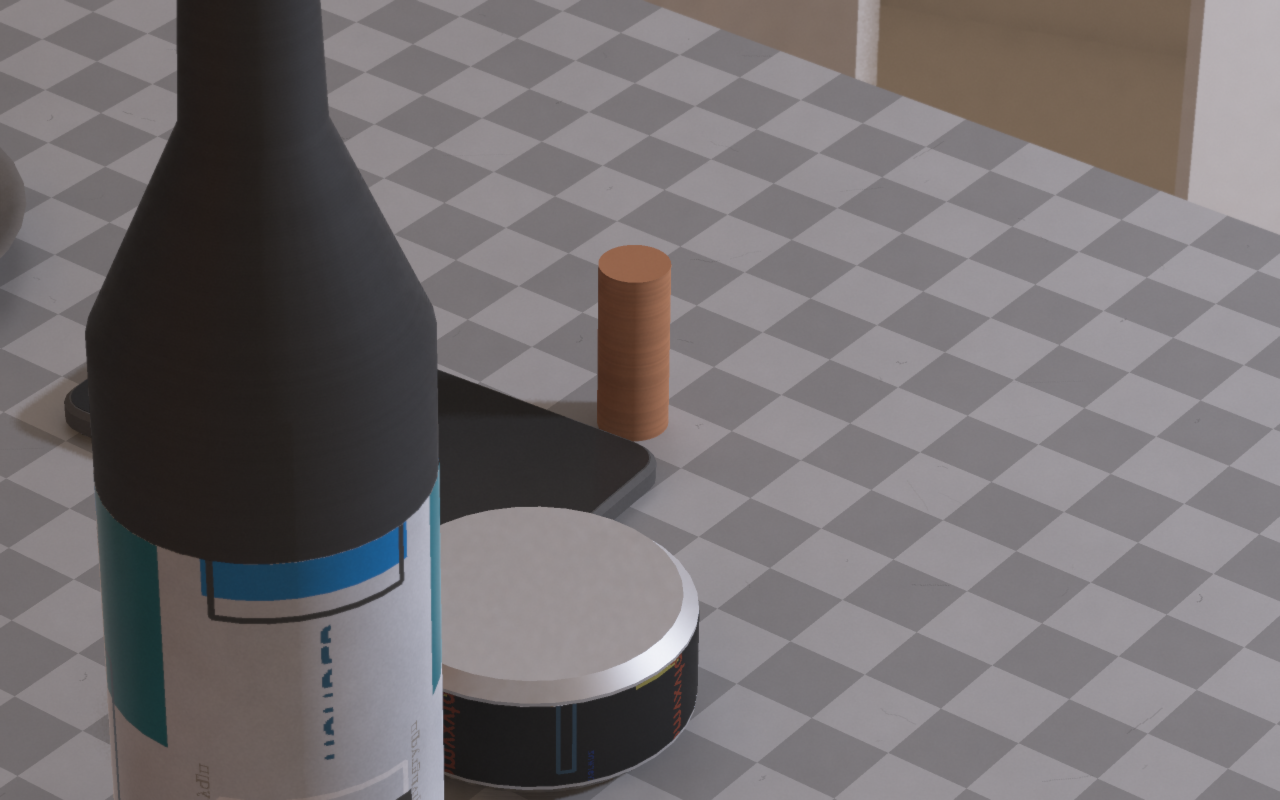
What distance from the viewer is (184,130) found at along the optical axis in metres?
0.962

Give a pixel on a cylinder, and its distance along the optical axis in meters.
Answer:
(633, 342), 1.282 meters

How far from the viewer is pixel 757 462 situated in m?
1.292

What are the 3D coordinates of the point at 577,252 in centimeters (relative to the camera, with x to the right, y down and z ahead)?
(-1.9, -4.4, 138.6)

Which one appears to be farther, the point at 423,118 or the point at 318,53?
the point at 423,118

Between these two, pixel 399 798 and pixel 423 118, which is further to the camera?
pixel 423 118

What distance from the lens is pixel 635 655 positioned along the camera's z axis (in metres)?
1.155

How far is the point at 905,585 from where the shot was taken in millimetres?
1242

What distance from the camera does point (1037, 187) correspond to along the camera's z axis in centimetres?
142.2

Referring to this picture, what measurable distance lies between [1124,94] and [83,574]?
1.558m

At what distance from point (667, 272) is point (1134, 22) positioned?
1.522 meters

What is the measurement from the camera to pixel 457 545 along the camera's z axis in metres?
1.194

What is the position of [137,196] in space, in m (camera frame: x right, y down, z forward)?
(-0.154, -0.062, 1.411)

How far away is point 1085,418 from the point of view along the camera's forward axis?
4.306 ft

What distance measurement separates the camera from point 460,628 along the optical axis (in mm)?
1163

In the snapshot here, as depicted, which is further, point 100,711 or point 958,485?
point 958,485

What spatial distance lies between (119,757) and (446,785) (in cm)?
14.4

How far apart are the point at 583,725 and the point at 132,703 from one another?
0.161 meters
